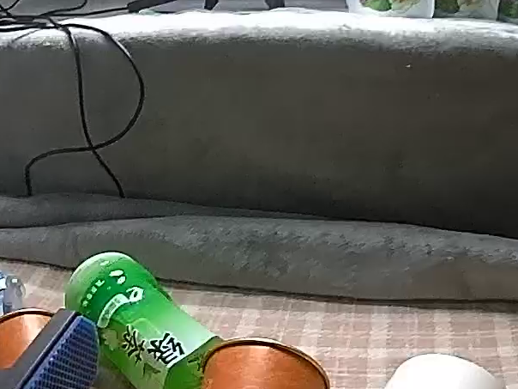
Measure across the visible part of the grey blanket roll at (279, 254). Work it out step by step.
Physical size ≈ 6.2 cm
Edge pixels: (277, 294), (281, 215)
Size in the image = √((281 − 277)² + (294 − 215)²) = 79 px
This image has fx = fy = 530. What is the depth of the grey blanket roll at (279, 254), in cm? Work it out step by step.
Distance = focal length × physical size ÷ size in the image = 530 × 6.2 ÷ 79 = 41.6 cm
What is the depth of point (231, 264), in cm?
40.2
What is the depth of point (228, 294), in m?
0.405
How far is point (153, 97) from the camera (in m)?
0.404
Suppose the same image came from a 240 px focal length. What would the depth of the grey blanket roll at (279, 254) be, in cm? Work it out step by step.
Distance = focal length × physical size ÷ size in the image = 240 × 6.2 ÷ 79 = 18.8 cm
